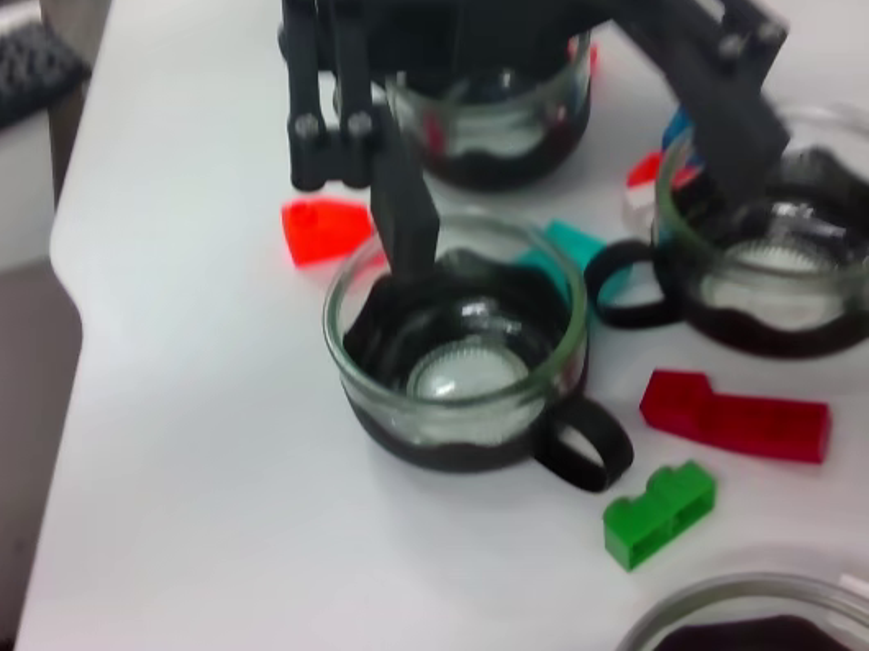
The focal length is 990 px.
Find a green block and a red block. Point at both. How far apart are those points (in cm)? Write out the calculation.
Green block: at (641, 523), depth ≈ 26.8 cm
Red block: at (681, 405), depth ≈ 29.1 cm
Difference across the image ≈ 3.4 cm
Depth difference = 29.1 - 26.8 = 2.3 cm
Straight-line distance = √(difference across the image² + depth difference²) = √(3.4² + 2.3²) = 4.1 cm
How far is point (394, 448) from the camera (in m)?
0.293
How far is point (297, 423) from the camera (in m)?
0.327
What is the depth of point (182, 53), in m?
0.491
